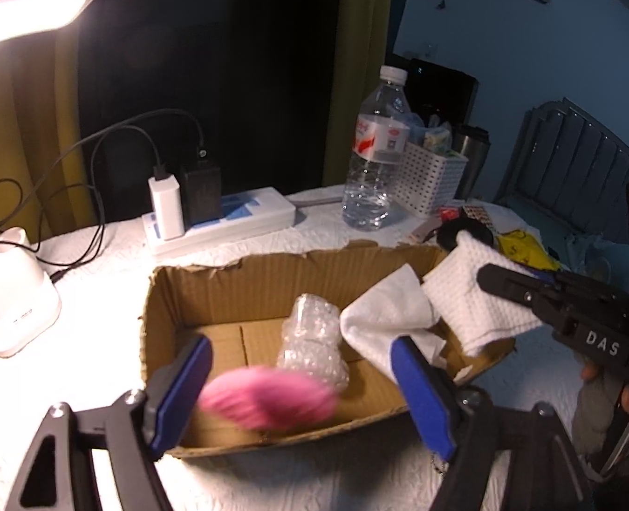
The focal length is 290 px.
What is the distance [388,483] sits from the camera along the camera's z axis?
0.147 m

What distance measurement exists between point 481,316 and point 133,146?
28.50 inches

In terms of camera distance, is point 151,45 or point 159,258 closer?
point 159,258

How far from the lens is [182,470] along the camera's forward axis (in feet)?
0.430

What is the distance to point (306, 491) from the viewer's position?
138 millimetres

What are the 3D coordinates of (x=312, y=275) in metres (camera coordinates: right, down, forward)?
(-0.002, 0.016, 0.232)

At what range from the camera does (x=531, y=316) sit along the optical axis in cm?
14.3

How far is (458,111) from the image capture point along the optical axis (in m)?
1.432

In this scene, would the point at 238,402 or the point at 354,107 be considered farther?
the point at 354,107

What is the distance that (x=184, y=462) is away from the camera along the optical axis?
0.445 ft

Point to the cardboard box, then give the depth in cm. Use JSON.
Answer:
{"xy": [254, 286], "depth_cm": 21.8}

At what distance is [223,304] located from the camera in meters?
0.217

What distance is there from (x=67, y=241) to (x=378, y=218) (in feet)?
1.363

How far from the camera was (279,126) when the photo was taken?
84.9 centimetres

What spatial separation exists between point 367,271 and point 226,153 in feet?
2.217

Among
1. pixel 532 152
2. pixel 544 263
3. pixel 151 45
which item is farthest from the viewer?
pixel 532 152

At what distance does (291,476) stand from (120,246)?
0.302 metres

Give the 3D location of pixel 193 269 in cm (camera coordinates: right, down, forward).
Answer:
(-8.6, 1.0, 19.1)
